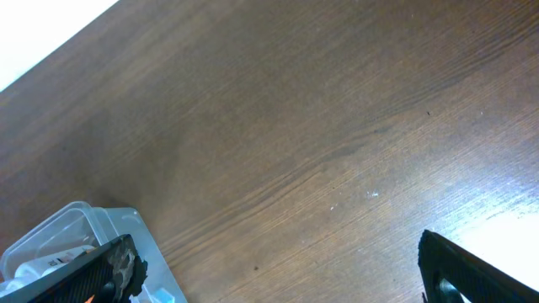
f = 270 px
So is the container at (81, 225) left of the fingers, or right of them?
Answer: left
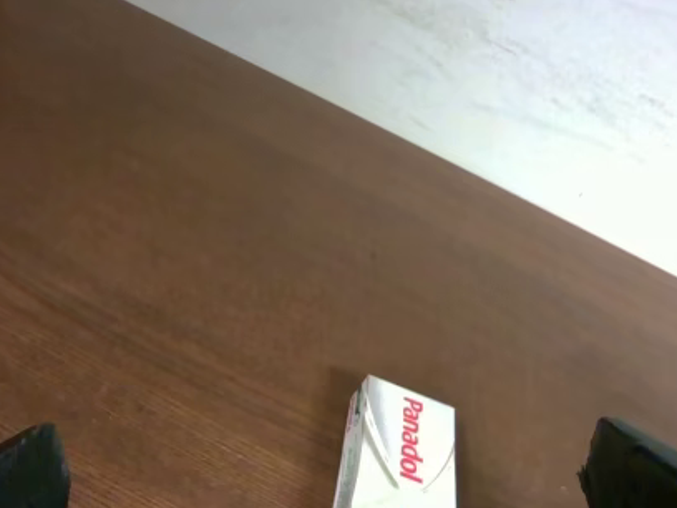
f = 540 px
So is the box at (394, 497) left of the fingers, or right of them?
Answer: right
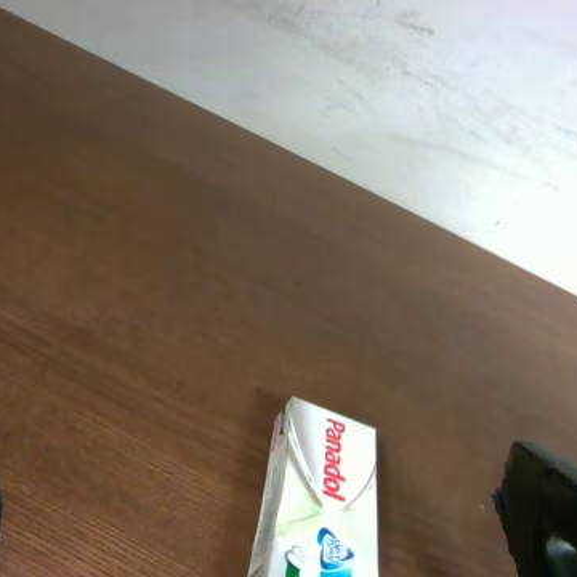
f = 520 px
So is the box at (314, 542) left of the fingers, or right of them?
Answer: right
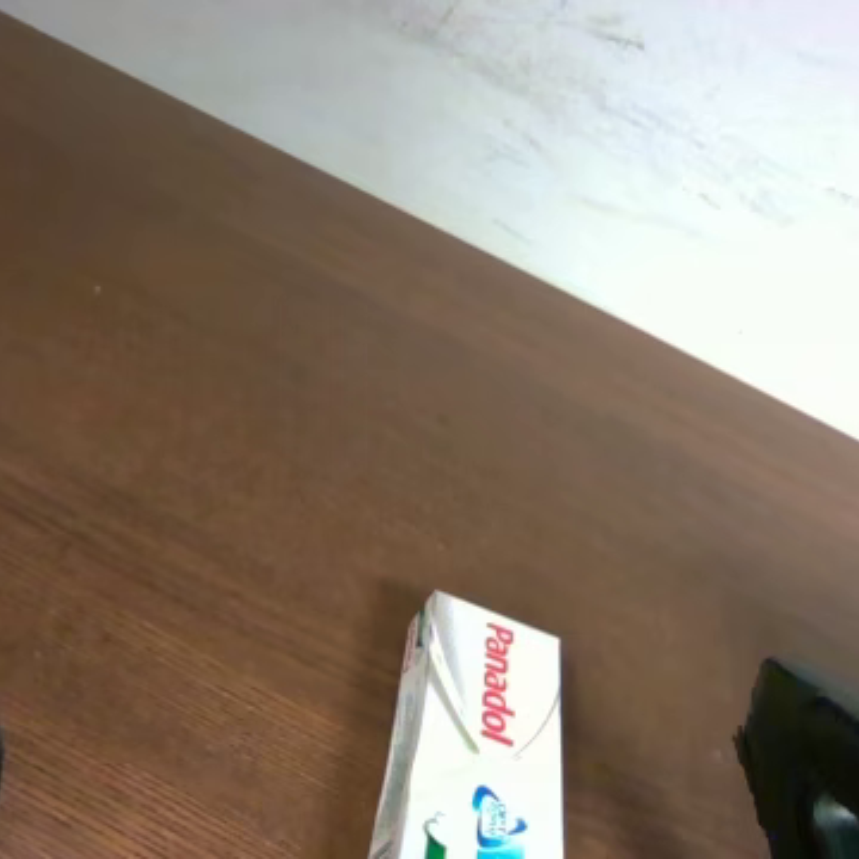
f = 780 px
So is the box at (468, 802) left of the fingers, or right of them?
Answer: right
